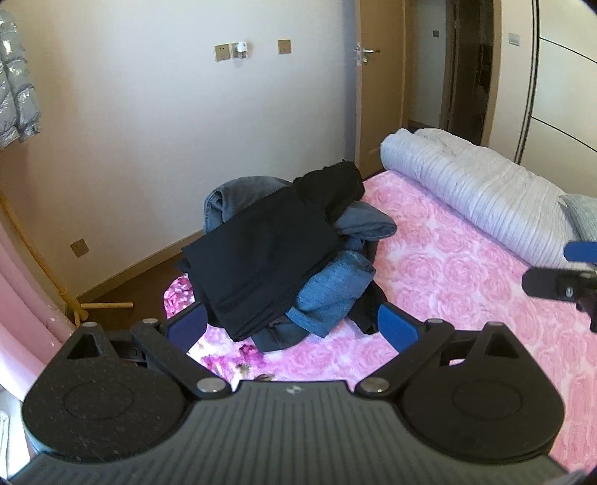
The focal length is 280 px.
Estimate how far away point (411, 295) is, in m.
0.62
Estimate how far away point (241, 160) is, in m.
1.46
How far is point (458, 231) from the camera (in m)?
0.78
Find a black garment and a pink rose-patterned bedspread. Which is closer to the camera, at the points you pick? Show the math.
Black garment: at (249, 268), depth ≈ 52.4 cm
Pink rose-patterned bedspread: at (440, 266), depth ≈ 68.3 cm
Depths: 52.4 < 68.3
Closer: black garment
